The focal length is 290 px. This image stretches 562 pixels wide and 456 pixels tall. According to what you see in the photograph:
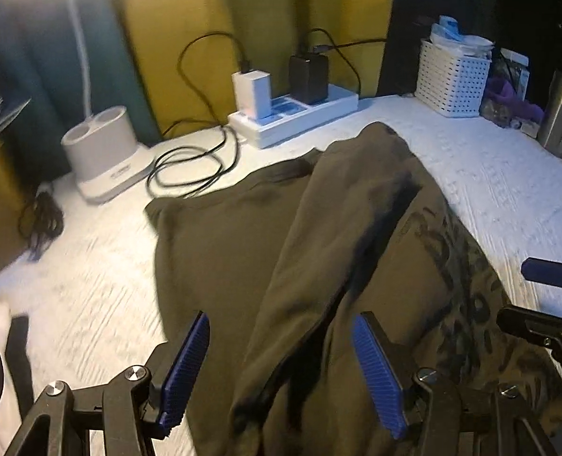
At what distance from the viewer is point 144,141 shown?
0.367m

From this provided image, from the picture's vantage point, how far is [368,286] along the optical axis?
18.1 centimetres

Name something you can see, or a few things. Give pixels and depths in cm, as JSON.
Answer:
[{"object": "white power strip", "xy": [297, 118], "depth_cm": 35.2}]

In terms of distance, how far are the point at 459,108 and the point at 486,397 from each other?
0.479 m

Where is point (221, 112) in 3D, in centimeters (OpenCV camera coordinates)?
(-8.4, -16.3, 38.1)

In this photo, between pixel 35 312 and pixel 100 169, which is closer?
pixel 35 312

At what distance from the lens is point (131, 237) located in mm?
254

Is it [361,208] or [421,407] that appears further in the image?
[361,208]

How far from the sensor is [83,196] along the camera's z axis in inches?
11.55

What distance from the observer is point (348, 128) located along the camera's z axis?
374mm

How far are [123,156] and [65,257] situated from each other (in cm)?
15.2

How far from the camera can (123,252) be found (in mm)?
241

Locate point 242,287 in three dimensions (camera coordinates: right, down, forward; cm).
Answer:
(-2.8, 4.3, 20.4)

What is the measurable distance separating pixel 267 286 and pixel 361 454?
0.128m

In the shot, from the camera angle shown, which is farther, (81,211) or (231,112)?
(231,112)

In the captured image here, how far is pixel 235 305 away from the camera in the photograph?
0.194 meters

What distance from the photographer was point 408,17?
0.329m

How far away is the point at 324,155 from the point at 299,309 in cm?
14.7
